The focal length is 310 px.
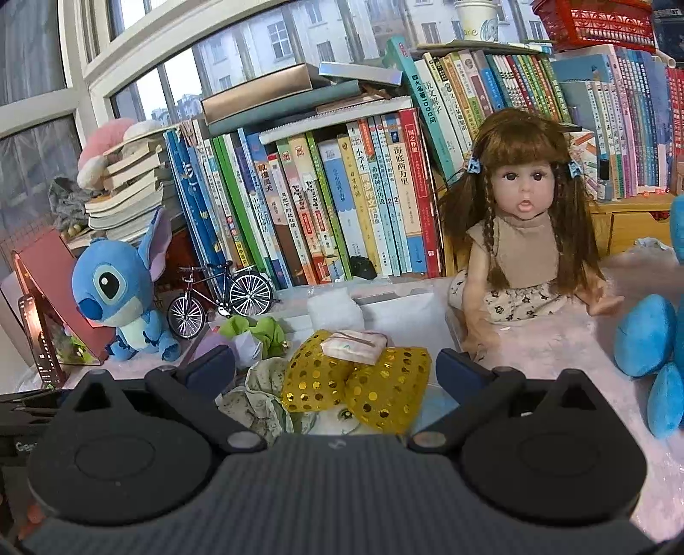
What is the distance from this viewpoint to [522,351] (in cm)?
27.0

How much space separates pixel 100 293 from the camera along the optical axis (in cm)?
32.6

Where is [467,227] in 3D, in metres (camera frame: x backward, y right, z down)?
(-0.318, 0.137, -0.047)

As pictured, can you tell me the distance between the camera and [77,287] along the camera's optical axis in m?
0.327

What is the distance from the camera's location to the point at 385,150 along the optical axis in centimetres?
38.9

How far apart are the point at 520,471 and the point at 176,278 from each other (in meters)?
0.497

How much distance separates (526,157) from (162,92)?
0.825 metres

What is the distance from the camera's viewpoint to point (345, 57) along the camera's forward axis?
1.797ft

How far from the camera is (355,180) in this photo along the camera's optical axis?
426 mm

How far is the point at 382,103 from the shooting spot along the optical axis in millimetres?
341

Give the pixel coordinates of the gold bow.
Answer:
[359, 384]

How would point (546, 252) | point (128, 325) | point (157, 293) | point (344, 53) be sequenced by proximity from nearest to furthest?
point (546, 252), point (128, 325), point (157, 293), point (344, 53)

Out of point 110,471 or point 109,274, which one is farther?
point 109,274

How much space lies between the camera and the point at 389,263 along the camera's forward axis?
1.538 ft

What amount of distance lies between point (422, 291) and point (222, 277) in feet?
0.971

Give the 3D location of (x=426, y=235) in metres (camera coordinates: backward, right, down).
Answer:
(-0.402, 0.116, -0.046)

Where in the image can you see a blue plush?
[650, 342]

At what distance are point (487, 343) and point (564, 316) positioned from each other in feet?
0.347
